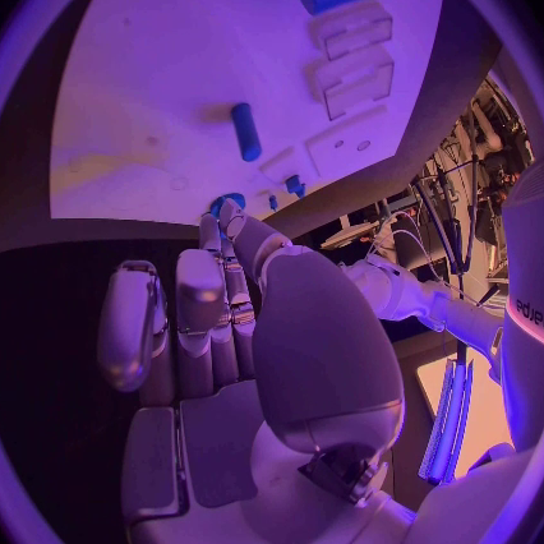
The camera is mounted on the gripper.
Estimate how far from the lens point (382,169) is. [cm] 33.0 cm.
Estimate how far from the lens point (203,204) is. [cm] 25.1 cm.
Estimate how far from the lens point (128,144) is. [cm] 9.9 cm.
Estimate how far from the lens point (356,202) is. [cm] 54.5 cm.
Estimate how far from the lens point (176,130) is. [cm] 11.5 cm.
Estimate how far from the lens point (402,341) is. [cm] 262.9 cm.
